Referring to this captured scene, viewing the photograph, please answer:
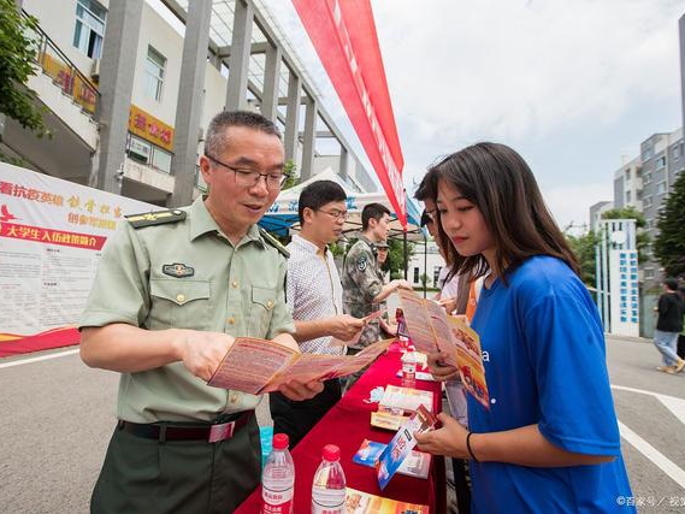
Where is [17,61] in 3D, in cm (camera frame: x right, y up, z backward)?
(-401, 240, -434)

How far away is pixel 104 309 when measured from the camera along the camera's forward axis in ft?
3.15

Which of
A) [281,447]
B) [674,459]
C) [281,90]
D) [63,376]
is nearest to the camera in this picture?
[281,447]

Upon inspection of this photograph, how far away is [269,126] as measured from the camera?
1.26 m

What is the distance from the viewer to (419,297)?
4.19 feet

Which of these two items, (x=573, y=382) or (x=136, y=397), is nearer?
(x=573, y=382)

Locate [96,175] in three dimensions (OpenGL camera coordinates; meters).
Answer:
(-6.12, 2.03, -8.82)

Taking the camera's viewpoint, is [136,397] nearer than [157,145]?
Yes

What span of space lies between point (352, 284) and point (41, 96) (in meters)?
8.26

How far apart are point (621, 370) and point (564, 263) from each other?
814 centimetres

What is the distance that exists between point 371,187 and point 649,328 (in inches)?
1193

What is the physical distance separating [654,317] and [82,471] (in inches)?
702

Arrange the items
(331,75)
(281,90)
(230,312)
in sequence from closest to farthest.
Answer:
(230,312), (331,75), (281,90)

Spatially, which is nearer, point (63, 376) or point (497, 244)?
point (497, 244)

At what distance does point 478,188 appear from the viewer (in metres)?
1.11

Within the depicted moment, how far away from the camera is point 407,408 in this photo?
194 cm

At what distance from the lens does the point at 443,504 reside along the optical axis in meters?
1.53

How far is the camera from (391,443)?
4.02ft

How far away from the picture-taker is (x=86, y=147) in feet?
29.2

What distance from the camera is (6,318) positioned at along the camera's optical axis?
15.1ft

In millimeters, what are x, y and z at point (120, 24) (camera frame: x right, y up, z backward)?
(-5693, 5956, -9121)

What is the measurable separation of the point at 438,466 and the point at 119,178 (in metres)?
10.2

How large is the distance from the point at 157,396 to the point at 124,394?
0.12m
